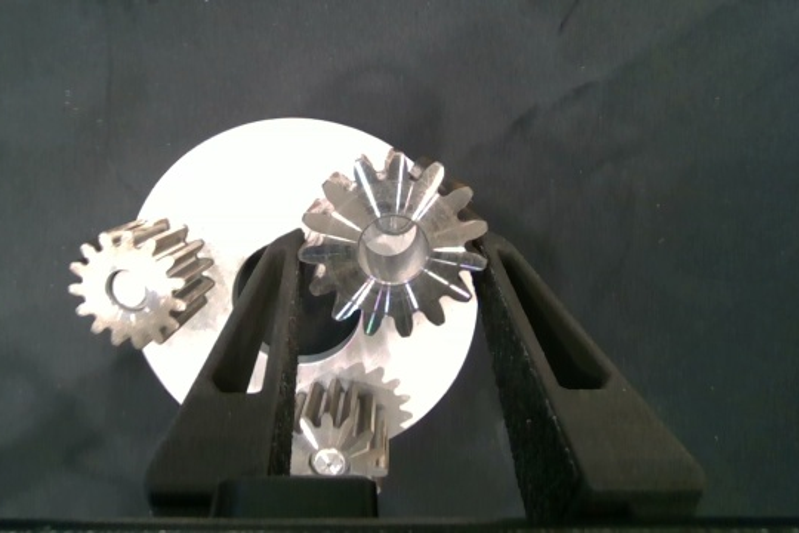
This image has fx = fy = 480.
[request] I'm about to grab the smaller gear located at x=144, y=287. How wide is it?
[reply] 4.2 centimeters.
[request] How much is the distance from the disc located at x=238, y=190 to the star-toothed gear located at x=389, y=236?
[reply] 8.9 centimeters.
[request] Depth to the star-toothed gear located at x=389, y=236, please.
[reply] 10.6 centimeters.
